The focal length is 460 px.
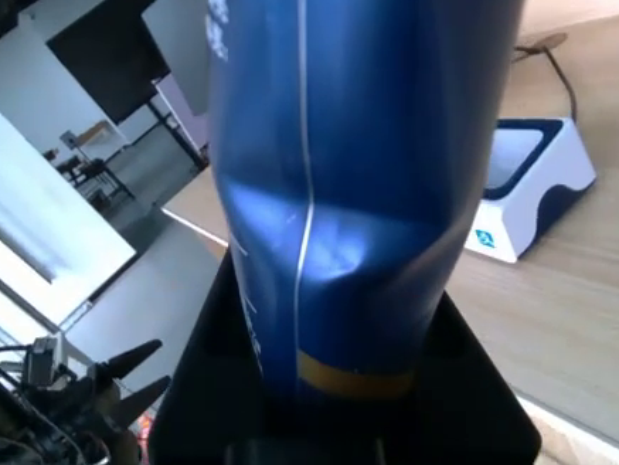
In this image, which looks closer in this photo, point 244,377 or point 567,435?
point 244,377

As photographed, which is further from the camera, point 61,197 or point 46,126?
point 46,126

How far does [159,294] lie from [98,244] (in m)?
0.786

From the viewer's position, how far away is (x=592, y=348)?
0.314m

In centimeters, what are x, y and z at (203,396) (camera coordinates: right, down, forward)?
(-1.7, 2.6, 7.3)

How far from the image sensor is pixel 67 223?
136.90 inches

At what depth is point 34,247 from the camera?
10.951 ft

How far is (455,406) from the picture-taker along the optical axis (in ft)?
0.243

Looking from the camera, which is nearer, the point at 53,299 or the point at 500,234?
the point at 500,234

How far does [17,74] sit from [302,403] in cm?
511.1

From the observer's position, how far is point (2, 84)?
408.9 cm

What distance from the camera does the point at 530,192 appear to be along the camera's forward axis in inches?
15.13

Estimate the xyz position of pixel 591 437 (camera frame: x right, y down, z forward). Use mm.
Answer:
(163, 119, 277)

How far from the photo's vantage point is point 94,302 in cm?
377.4

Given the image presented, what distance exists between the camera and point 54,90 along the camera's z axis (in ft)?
14.075

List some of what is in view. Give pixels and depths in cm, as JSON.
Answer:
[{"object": "scanner", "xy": [527, 186], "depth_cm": 38.1}]

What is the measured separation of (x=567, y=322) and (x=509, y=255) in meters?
0.076

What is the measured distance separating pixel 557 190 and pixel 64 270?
3.728 metres
